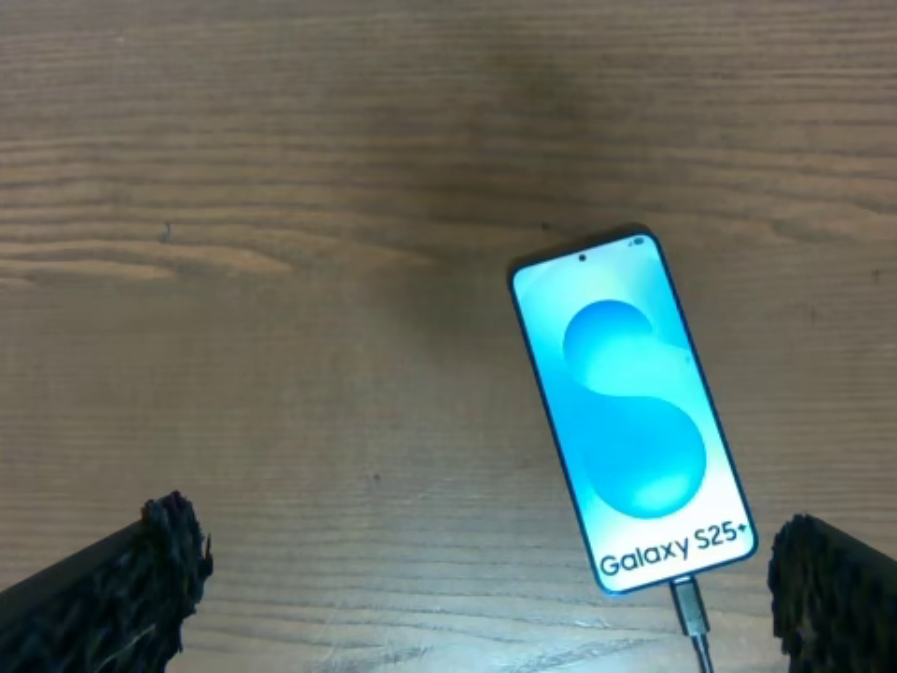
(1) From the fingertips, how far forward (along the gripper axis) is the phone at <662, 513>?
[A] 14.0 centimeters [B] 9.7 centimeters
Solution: A
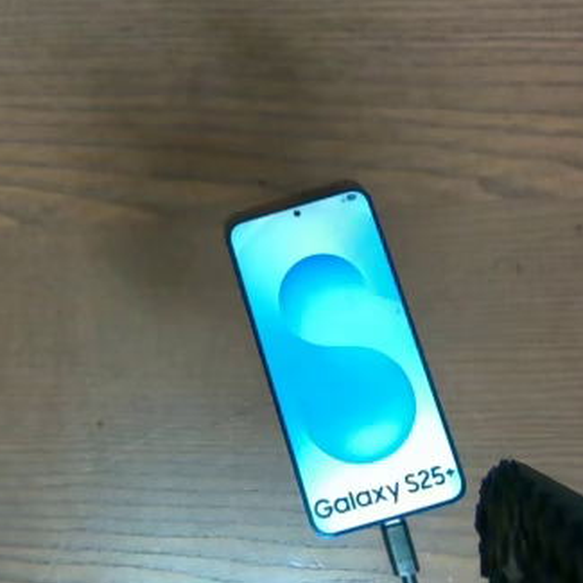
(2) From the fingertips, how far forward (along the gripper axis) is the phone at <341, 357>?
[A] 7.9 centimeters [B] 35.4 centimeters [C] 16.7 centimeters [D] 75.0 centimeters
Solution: C
